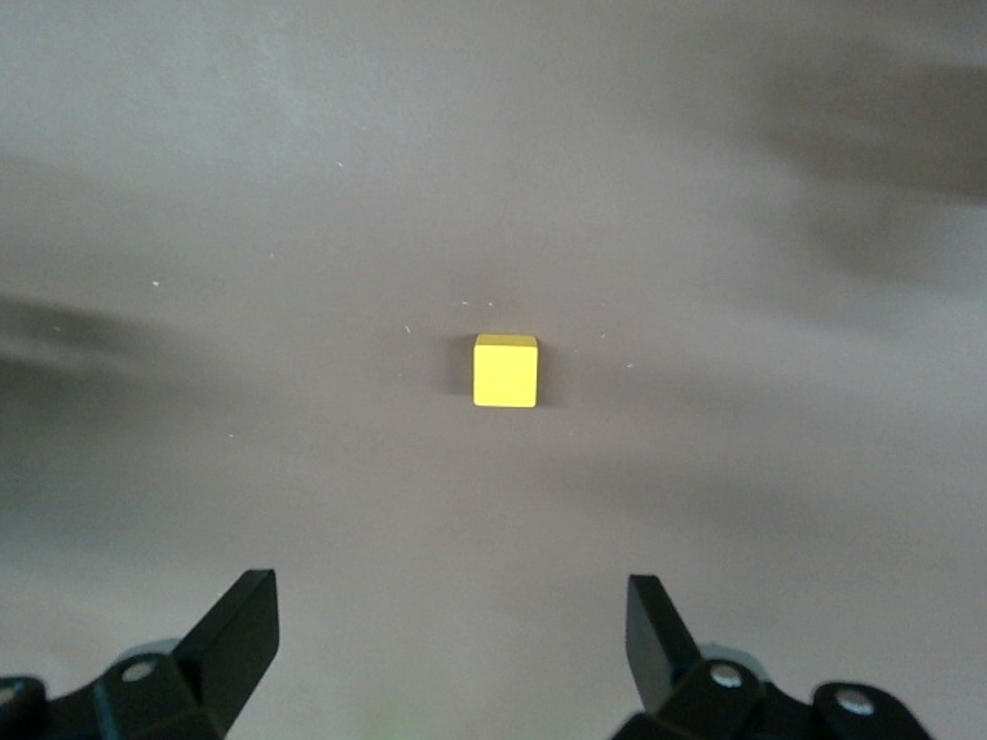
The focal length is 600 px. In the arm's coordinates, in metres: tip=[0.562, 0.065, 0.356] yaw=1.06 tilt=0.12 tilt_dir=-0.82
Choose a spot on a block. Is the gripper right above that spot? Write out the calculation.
Block: pixel (506, 372)
Spot straight below the gripper: (493, 359)
Error right in the picture ≈ 0.010 m
Error up in the picture ≈ -0.009 m
Picture right, in the arm's axes = (cos(yaw), sin(yaw)) = (cos(1.06), sin(1.06)) = (0.489, 0.872)
Picture up, in the arm's axes = (-sin(yaw), cos(yaw)) = (-0.872, 0.489)
Move = error right × picture right + error up × picture up = 0.010 × (0.489, 0.872) + (-0.009) × (-0.872, 0.489) = (0.013, 0.004) m
Target = tip + move = (0.562, 0.065) + (0.013, 0.004) = (0.575, 0.069) m
Length of the move = √(0.013² + 0.004²) = 0.014 m
Lined up (within 0.02 m)? 0.014 < 0.02, so yes
